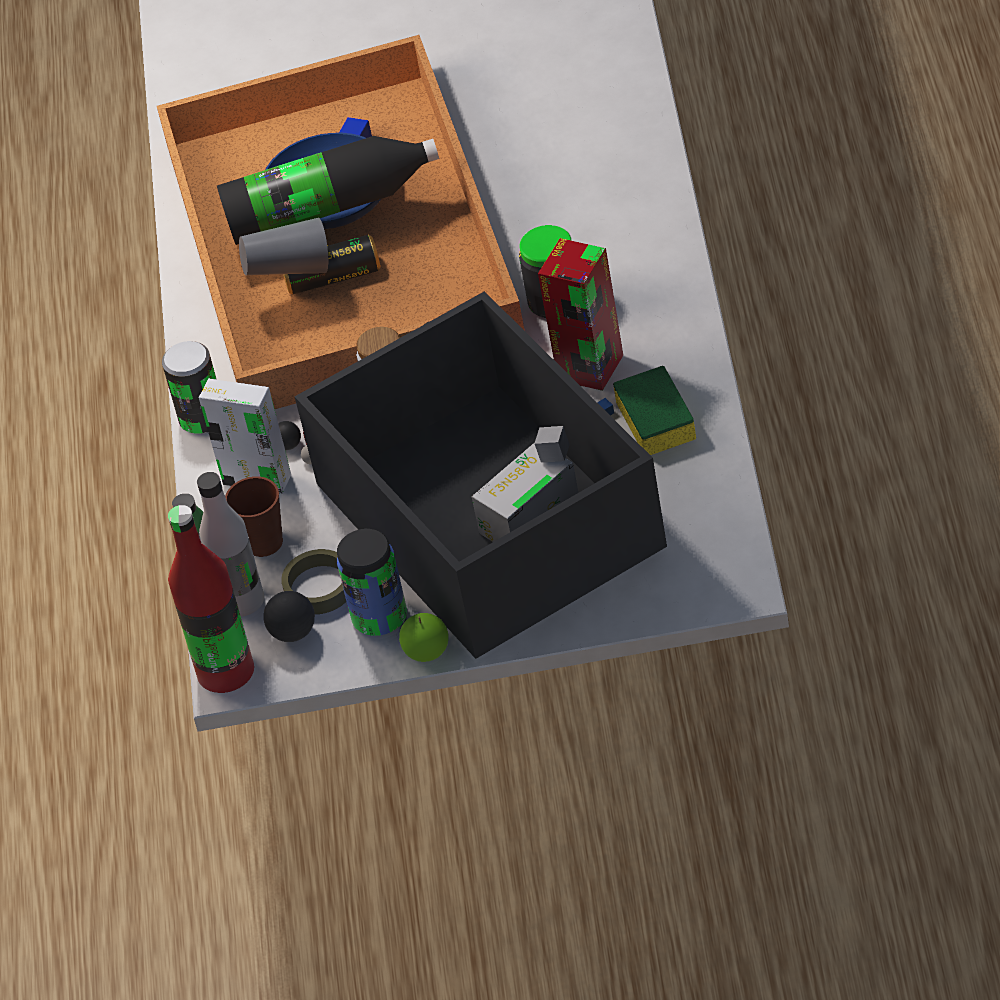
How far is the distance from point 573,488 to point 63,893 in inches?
43.72

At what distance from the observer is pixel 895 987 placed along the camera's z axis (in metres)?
5.453

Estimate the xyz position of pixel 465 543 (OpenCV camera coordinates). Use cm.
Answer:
(-4.5, 5.7, 518.4)

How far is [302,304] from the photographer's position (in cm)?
553.7

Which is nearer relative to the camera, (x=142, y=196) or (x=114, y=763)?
(x=114, y=763)

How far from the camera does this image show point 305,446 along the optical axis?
17.437ft

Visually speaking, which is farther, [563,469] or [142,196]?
[142,196]

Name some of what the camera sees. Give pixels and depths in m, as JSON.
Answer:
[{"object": "ball", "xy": [289, 434], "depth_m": 5.322}, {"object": "can", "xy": [340, 265], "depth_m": 5.521}]

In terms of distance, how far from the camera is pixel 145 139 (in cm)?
688.7

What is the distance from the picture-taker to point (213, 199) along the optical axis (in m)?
5.713

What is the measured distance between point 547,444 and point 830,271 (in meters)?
1.412

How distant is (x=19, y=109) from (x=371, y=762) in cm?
170.1

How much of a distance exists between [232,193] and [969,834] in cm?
138.6

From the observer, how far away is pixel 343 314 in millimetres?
5512

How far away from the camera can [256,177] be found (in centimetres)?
553.1

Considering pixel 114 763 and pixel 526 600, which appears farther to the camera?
pixel 114 763

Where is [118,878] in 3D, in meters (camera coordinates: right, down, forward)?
(-0.560, 0.555, 5.774)

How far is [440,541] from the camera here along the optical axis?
5.193 m
